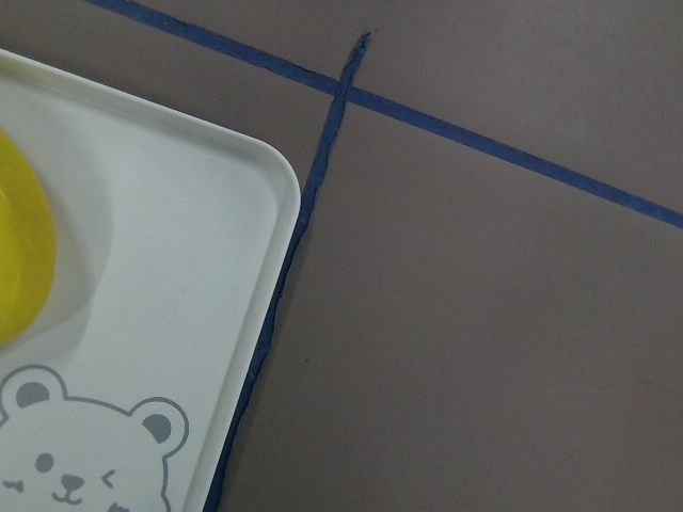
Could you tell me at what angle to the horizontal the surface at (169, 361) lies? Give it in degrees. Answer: 1°
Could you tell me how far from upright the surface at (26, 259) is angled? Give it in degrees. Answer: 68°
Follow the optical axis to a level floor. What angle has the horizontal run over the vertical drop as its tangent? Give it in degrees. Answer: 10°
